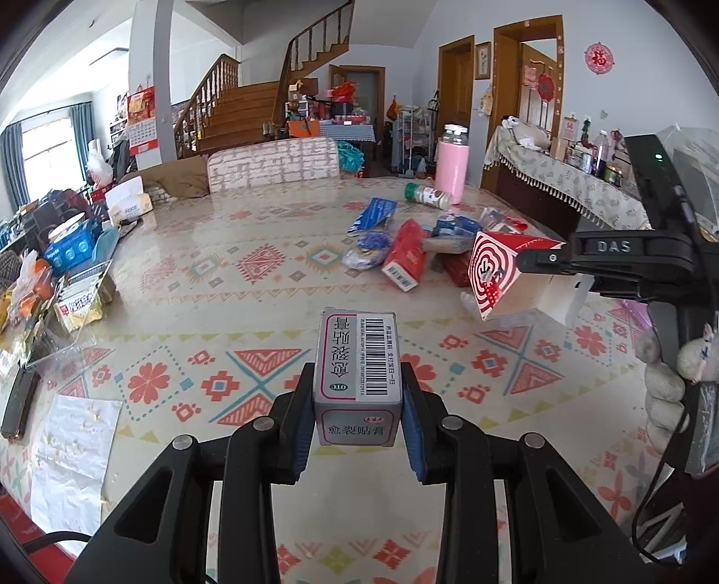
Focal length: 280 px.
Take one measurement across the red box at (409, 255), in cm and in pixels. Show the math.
True size ≈ 4.6 cm
Edge pixels: (391, 247), (424, 262)
Apparent size = √((424 - 391)² + (262 - 247)²) = 36 px
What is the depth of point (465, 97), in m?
2.69
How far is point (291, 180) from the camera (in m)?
0.78
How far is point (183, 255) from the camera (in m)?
0.40
